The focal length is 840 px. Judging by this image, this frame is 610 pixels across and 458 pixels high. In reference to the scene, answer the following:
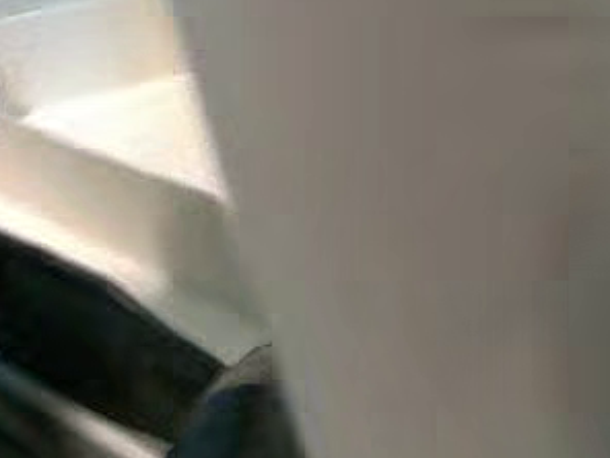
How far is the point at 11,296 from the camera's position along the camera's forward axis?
0.15 metres

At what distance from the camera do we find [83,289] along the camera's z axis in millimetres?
153

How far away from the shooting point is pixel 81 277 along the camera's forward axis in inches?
6.05

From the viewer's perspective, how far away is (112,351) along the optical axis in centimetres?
15.1

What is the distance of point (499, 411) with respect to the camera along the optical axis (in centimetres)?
5.2

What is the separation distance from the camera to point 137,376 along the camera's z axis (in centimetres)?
15.0
